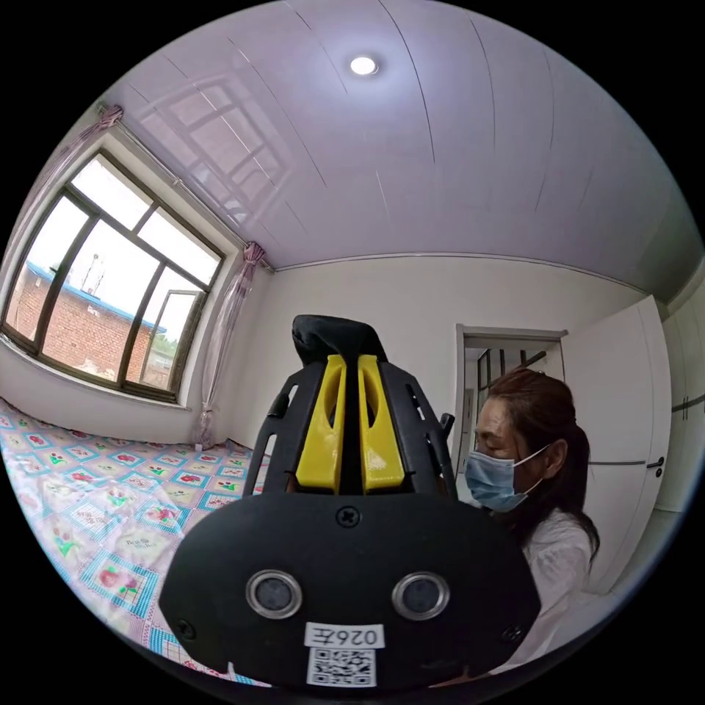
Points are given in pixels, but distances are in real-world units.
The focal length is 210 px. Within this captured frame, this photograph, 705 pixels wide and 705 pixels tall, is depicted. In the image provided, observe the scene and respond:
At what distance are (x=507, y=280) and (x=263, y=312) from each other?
2703mm

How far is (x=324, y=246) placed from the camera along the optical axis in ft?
6.799

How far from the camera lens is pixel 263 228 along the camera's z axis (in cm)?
183.9

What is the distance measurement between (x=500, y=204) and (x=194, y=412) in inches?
131.10

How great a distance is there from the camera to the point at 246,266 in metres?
2.049

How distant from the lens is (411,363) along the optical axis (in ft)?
5.454

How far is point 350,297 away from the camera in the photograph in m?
2.029

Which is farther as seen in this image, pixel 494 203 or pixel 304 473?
pixel 494 203

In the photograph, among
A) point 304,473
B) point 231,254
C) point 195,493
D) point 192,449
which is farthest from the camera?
point 231,254

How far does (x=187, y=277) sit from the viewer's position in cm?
167.7

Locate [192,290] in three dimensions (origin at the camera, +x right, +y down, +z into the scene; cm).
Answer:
(-182.9, -75.8, 179.4)

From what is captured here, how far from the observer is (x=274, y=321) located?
2.236 meters

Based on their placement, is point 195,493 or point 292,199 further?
point 292,199

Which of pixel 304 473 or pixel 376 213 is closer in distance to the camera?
pixel 304 473

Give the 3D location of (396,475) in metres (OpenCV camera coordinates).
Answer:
(0.014, 0.039, 0.063)

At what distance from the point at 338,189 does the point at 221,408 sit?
239.3 centimetres

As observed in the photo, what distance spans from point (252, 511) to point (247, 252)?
2.674 meters

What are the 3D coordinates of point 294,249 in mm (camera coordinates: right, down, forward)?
(-717, -1276, 2158)

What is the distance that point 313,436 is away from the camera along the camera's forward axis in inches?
2.93

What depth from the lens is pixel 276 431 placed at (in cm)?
7.5

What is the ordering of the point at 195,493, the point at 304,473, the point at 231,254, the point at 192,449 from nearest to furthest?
the point at 304,473 < the point at 195,493 < the point at 192,449 < the point at 231,254

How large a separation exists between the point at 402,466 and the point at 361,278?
218.2 centimetres

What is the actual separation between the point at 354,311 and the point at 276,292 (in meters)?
1.102
